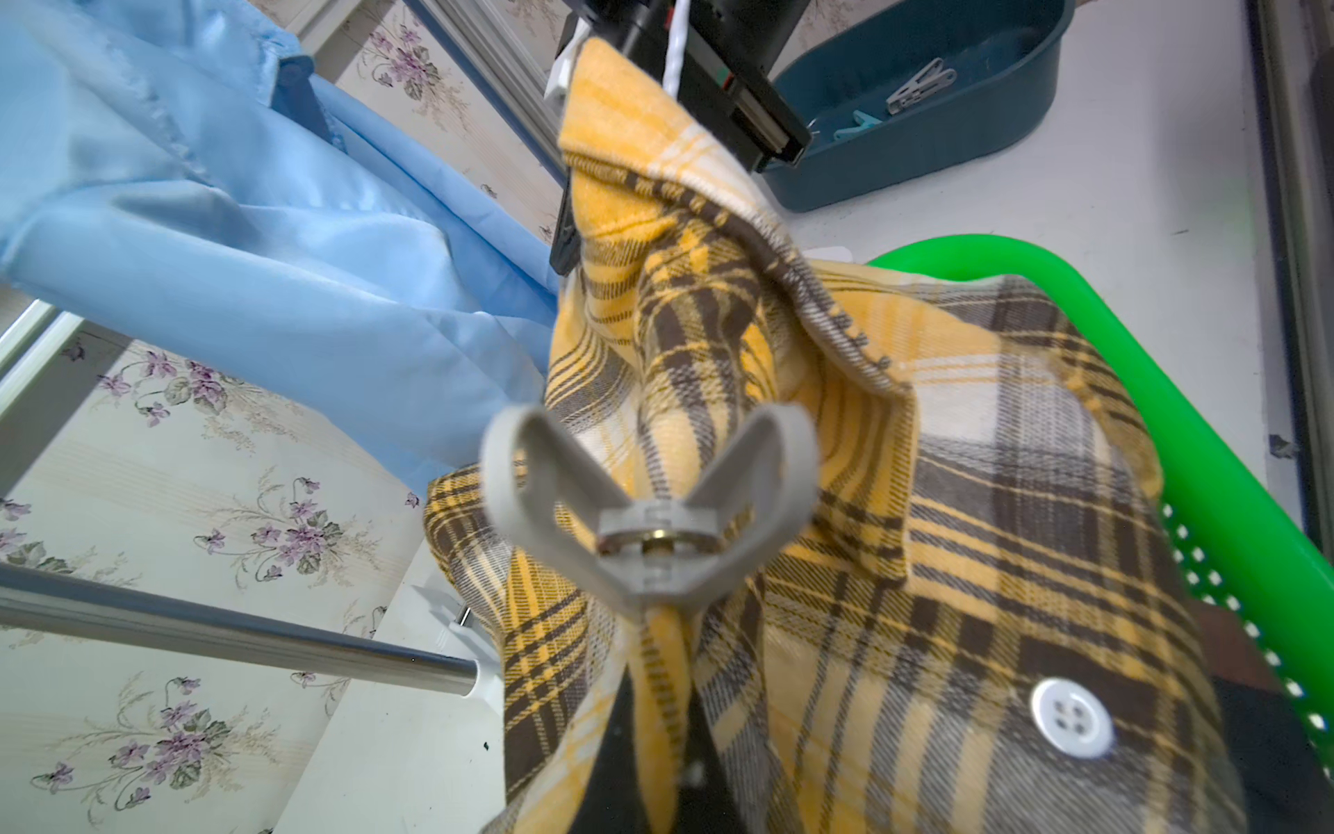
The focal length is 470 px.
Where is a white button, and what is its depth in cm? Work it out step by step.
Location: (1072, 719)
Opposite edges: (1048, 741), (1094, 696)
Size in the image = √((1094 − 1048)² + (741 − 696)²) = 64 px
Real size ≈ 1.3 cm
Depth = focal length × real size / size in the image = 470 × 1.3 / 64 = 9.5 cm
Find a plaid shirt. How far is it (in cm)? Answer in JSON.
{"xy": [827, 705], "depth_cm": 11.0}
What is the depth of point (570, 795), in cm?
7.8
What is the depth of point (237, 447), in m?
0.513
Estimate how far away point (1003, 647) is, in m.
0.103
